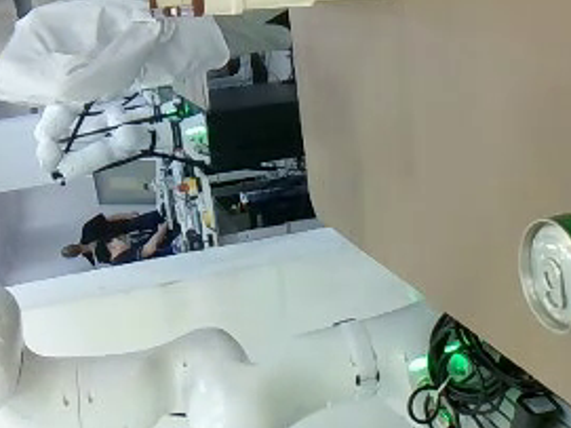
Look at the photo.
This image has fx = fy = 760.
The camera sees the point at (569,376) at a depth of 1.8 feet.
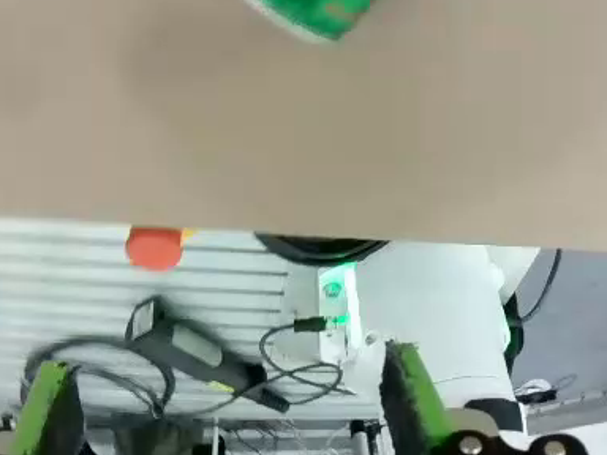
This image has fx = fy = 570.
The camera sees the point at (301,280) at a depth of 1.8 feet.
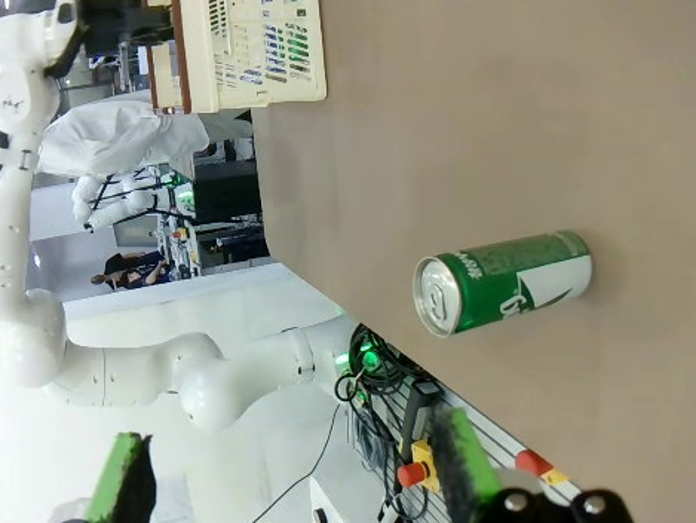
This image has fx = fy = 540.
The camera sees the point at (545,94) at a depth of 1.3 feet.
